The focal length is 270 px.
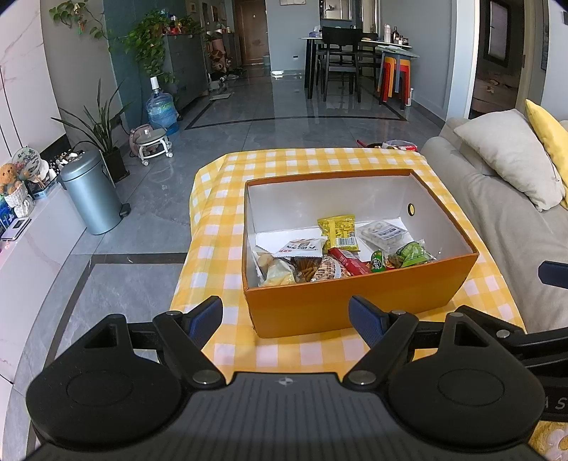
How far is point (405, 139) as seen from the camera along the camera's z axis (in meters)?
1.837

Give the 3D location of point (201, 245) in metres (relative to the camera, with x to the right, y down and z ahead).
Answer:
(-0.152, 0.016, 0.468)

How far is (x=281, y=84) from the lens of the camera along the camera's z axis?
338.3 cm

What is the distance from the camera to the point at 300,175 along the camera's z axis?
0.416 m

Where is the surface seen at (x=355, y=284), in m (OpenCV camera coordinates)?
(0.073, 0.049, 0.269)

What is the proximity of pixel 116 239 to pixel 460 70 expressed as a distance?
2783 millimetres

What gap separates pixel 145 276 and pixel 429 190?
1.001m

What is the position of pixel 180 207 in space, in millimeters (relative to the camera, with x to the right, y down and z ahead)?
(-537, -153, 1279)

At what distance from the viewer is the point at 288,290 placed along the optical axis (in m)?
0.265

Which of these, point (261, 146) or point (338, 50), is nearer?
point (261, 146)

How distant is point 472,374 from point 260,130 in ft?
7.120

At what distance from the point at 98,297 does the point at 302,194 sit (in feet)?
3.141

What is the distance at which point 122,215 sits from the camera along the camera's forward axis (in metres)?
1.235

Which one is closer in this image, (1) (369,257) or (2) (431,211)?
(2) (431,211)

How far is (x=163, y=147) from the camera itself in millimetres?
1782

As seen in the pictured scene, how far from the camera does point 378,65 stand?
99.24 inches

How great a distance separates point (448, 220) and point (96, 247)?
140.7 cm

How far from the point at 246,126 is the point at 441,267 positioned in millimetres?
2146

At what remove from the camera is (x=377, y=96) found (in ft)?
8.985

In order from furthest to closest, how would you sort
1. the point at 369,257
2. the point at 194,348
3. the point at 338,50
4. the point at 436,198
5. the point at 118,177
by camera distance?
the point at 338,50
the point at 118,177
the point at 369,257
the point at 436,198
the point at 194,348

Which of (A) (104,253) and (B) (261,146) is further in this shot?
(B) (261,146)

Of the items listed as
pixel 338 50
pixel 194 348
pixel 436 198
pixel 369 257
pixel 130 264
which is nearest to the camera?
pixel 194 348

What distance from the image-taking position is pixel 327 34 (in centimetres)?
207.1
